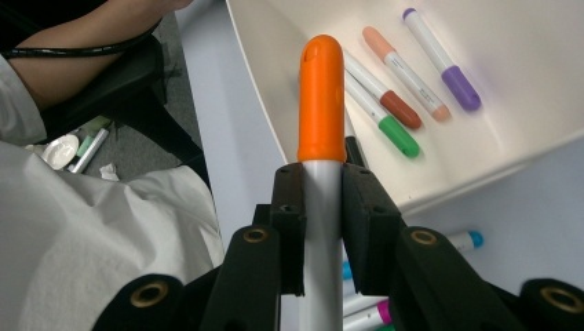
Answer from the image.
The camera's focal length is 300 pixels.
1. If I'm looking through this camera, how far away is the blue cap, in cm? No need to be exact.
Roughly 25 cm.
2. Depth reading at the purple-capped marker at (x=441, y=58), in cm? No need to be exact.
29 cm, roughly.
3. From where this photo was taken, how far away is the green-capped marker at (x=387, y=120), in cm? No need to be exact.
About 29 cm.
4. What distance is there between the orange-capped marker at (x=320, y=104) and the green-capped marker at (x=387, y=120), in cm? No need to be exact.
My estimate is 20 cm.
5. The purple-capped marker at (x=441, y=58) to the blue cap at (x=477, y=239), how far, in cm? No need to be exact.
About 17 cm, straight-line.
